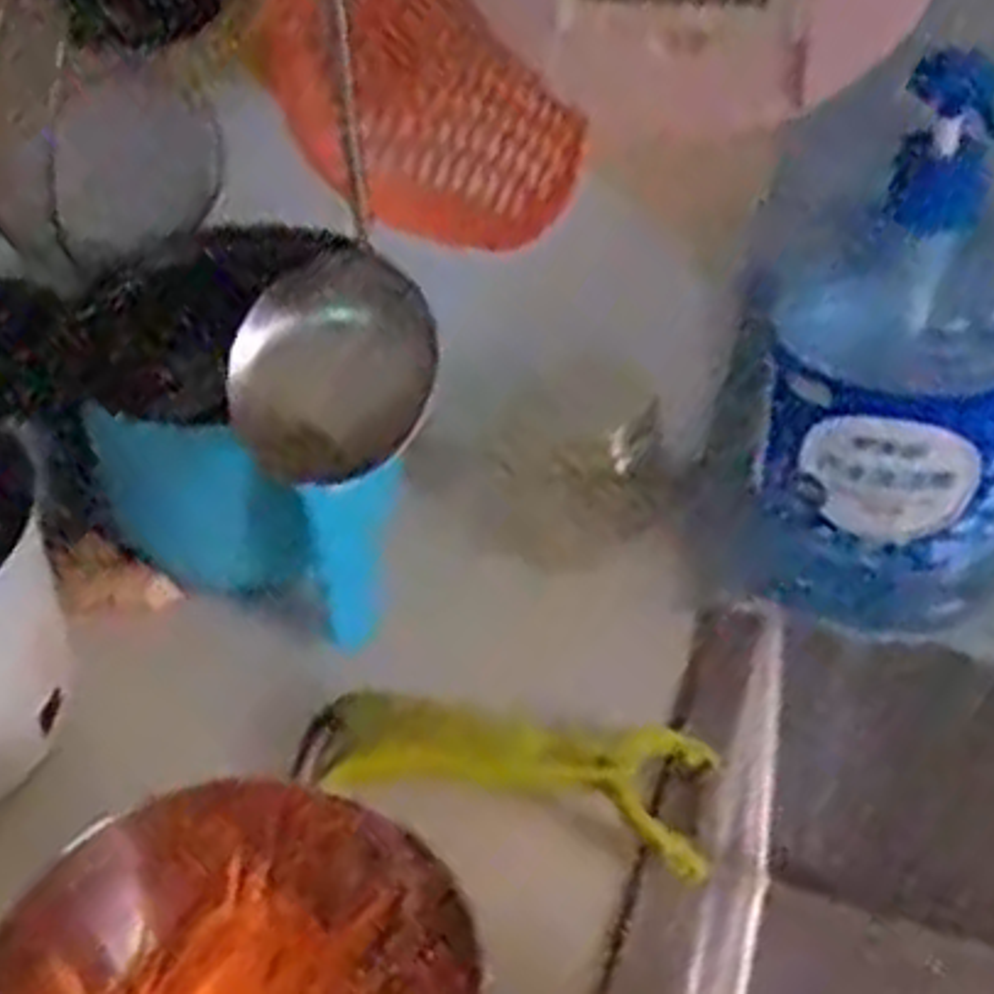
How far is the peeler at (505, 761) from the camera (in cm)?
62.7
